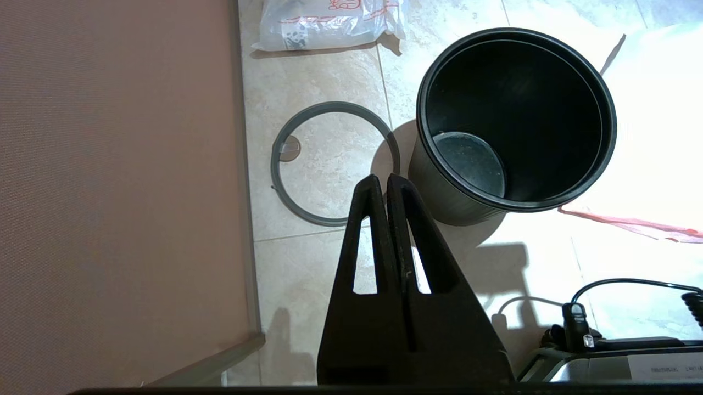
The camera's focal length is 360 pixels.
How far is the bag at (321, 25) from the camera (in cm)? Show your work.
Real size ≈ 30.9 cm
Edges: (260, 25), (403, 25)
Apparent size = 403 - 260 = 143 px
Distance = focal length * real size / apparent size = 360 * 30.9 / 143 = 77.8 cm
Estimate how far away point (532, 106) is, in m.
0.581
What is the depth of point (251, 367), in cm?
65.1
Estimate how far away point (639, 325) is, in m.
0.656
